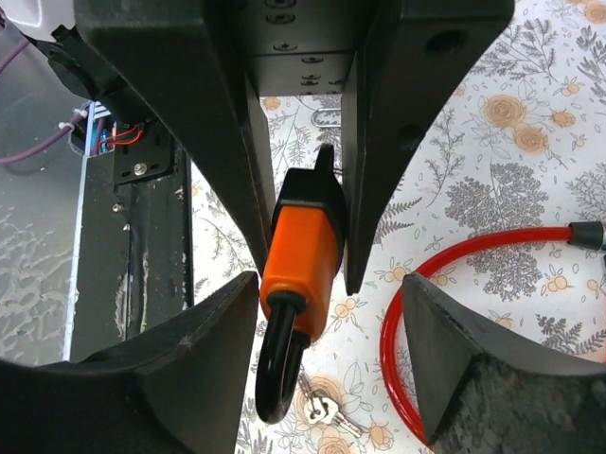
What's nearer the camera in this picture, the black shackle at (280, 370) or point (543, 215)? The black shackle at (280, 370).
What's nearer the camera in this picture, point (66, 392) or point (437, 261)? Point (66, 392).
What's nearer the camera in this picture, point (41, 251) or point (183, 111)? Point (183, 111).
Could you estimate how far point (271, 374) is from the camera (centimeters)? Around 10.6 centimetres.
What's the camera's distance to point (211, 303) (centimeters)? Around 10.9 centimetres.
